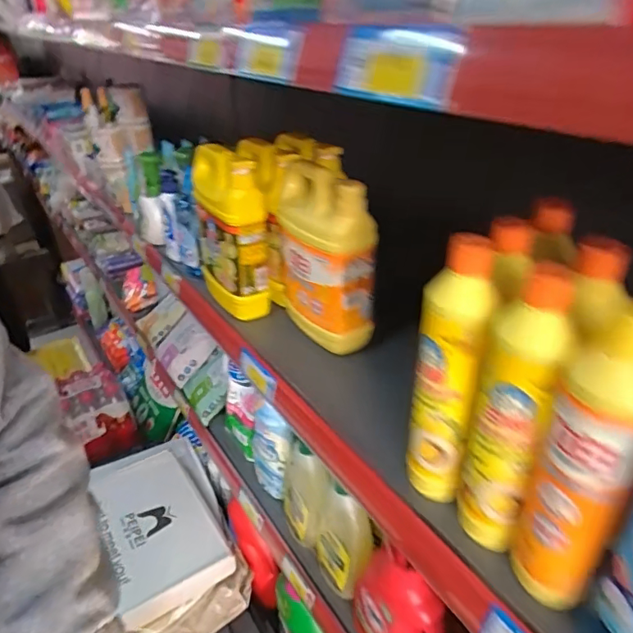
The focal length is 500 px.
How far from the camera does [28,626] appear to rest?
297 mm

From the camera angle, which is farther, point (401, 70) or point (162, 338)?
point (162, 338)

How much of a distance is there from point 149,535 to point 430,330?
93.8cm

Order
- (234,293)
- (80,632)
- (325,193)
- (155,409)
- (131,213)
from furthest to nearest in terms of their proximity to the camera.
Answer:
(155,409) > (131,213) > (234,293) > (325,193) > (80,632)

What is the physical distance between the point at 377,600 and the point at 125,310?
46.20 inches

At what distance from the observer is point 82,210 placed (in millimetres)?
1865

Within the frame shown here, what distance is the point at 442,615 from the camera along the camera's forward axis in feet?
1.923

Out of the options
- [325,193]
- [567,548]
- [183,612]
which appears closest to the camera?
[567,548]

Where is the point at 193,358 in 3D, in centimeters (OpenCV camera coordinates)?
(-30.0, 10.2, 121.6)

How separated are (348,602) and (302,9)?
756 mm

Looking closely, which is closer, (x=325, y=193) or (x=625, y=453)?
(x=625, y=453)

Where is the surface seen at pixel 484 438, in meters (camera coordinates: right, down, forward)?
(0.125, 0.090, 0.370)

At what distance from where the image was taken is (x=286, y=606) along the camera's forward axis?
913mm

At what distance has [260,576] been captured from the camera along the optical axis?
108.4 centimetres

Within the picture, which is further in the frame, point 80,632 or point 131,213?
point 131,213

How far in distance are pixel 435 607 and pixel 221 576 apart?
55.8 cm

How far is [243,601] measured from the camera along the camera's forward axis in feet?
3.286

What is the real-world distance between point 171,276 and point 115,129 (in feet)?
1.685

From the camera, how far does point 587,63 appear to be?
200mm

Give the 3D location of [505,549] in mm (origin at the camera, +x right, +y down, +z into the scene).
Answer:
(151, 187, 401)

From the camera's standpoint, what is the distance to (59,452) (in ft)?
1.153

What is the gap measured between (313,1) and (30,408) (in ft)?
1.100

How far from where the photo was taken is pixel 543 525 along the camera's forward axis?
343 millimetres
